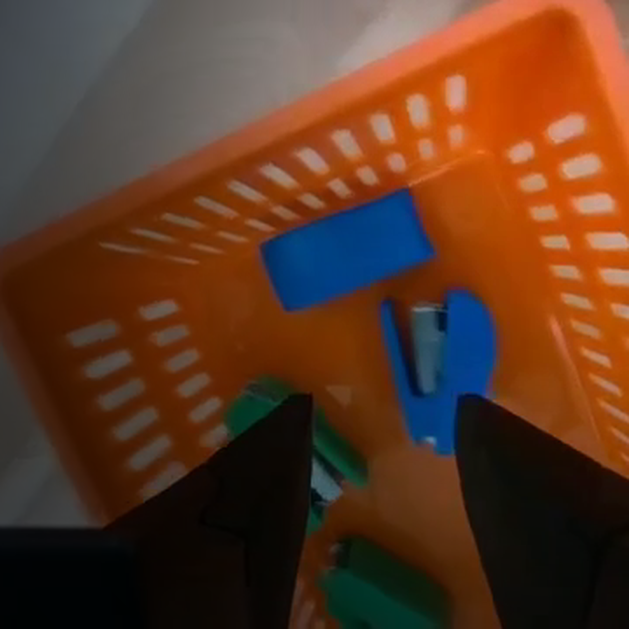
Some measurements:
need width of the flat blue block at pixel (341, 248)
around 0.018 m
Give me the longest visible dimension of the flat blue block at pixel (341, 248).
around 0.036 m
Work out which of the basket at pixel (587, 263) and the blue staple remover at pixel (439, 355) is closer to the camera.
the basket
